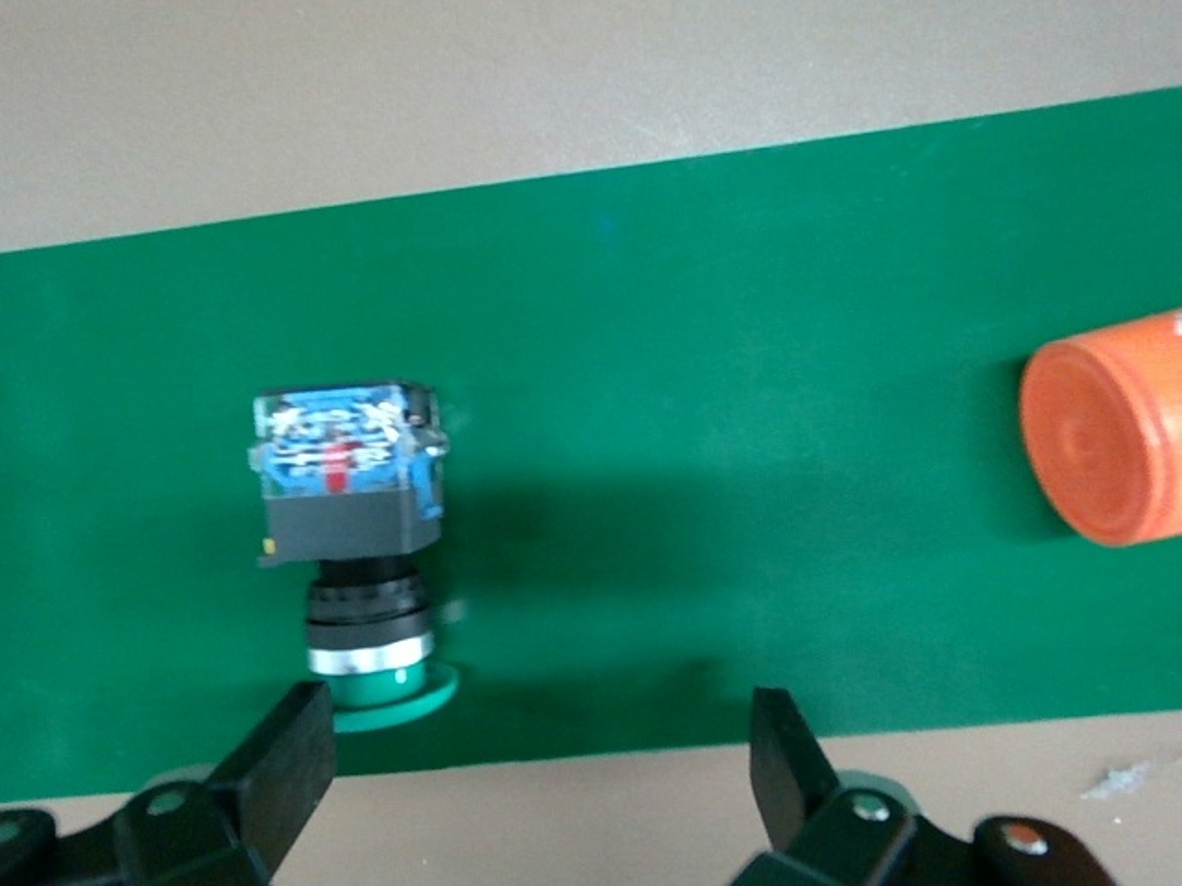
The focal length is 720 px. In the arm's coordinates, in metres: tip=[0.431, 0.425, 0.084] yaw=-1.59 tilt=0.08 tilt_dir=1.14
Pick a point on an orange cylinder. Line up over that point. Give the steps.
Orange cylinder: pixel (1101, 392)
Spot straight below the gripper: (559, 671)
Error right in the picture: about 0.116 m
Error up in the picture: about 0.071 m
Picture right, in the arm's axes = (cos(yaw), sin(yaw)) = (cos(-1.59), sin(-1.59)) = (-0.019, -1.000)
Picture up, in the arm's axes = (-sin(yaw), cos(yaw)) = (1.000, -0.019)
Move = error right * picture right + error up * picture up = 0.116 * (-0.019, -1.000) + 0.071 * (1.000, -0.019) = (0.069, -0.117) m
New position = tip + move = (0.431, 0.425) + (0.069, -0.117) = (0.500, 0.308) m
Distance to move = sqrt(0.069^2 + (-0.117)^2) = 0.136 m
Lined up already (within 0.02 m)? 0.136 >= 0.02, so no
